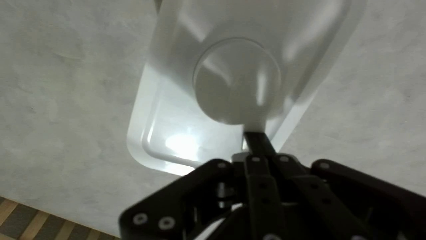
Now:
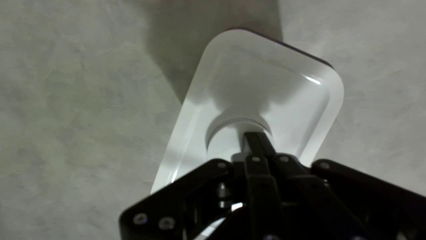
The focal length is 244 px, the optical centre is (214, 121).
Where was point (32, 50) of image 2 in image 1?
out of view
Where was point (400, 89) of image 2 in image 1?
[381, 14]
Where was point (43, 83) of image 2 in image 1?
out of view
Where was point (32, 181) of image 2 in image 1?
out of view
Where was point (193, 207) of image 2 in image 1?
on the gripper
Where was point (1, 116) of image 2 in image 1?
out of view
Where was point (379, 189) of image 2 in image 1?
on the gripper
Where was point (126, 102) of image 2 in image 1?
out of view
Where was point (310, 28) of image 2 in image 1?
out of view
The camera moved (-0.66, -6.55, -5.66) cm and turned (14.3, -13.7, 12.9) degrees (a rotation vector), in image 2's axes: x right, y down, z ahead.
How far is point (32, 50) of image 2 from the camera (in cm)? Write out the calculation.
In image 1: out of view, so can't triangulate
Depth by eye ~ 34.5 cm
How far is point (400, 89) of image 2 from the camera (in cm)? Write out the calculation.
In image 1: (381, 14)
Lens distortion: small
Without the rotation = (381, 14) rotated by (-14.3, 13.7, -12.9) degrees = (433, 23)
Shift in y = 23 - 89 = -66 px
Pixels from centre = 23 - 121 = -98 px
Depth = (focal length * move down - pixels from centre * move ahead) / shift = (244 * (-6.55) - (-98) * (-5.66)) / (-66) = (-1598.2 - 554.68) / (-66) = -2152.88 / (-66) = 32.6 cm
